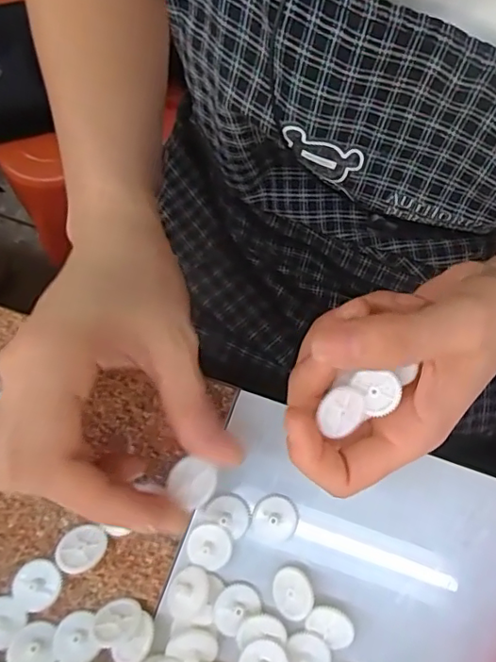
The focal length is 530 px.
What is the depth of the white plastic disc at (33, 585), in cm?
24.6
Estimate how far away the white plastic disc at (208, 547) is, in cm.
24.9
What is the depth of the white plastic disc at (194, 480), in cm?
22.4
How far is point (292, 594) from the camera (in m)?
0.236
